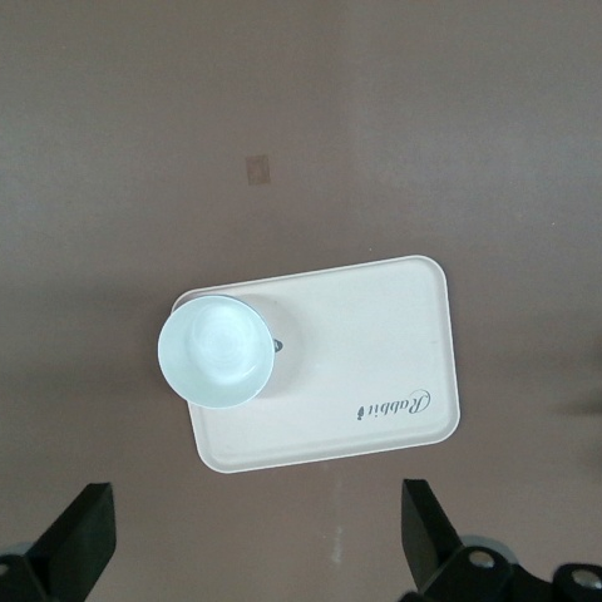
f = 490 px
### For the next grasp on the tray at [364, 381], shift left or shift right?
right

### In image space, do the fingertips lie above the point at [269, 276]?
no

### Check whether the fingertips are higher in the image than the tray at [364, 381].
no

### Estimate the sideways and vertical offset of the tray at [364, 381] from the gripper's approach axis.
right by 93 mm, down by 58 mm

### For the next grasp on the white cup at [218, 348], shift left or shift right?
left

